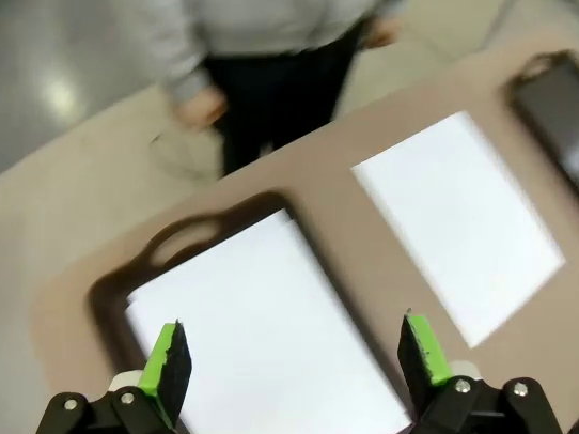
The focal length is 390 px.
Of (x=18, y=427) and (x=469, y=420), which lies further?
(x=18, y=427)

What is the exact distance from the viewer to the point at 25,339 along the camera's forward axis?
4.032 feet

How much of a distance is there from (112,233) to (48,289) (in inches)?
40.26

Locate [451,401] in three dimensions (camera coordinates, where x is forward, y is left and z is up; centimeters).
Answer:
(8.8, -4.3, -4.9)

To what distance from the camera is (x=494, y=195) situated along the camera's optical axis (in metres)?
0.521

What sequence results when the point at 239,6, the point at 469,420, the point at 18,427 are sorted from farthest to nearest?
the point at 18,427
the point at 239,6
the point at 469,420

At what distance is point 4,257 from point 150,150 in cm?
81.6

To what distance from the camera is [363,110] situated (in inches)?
22.14

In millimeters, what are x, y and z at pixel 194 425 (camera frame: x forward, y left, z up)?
(394, 108, -243)

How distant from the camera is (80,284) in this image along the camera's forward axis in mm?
455

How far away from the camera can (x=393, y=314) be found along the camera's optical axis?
457mm

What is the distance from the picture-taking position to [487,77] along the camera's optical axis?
60.3 centimetres

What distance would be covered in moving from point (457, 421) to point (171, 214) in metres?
0.449

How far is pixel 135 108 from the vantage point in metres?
1.627

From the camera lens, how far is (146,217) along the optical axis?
143.6 centimetres

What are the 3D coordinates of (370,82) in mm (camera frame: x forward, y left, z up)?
(1721, -384, 631)

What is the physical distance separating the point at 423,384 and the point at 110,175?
161.8cm

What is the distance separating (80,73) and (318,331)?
1907mm

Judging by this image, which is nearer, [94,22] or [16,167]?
[16,167]

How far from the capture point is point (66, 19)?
187.7cm

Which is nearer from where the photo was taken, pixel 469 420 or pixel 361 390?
pixel 469 420

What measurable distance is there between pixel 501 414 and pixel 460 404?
0.049 ft

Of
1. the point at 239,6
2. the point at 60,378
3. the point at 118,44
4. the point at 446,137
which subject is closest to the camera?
the point at 60,378
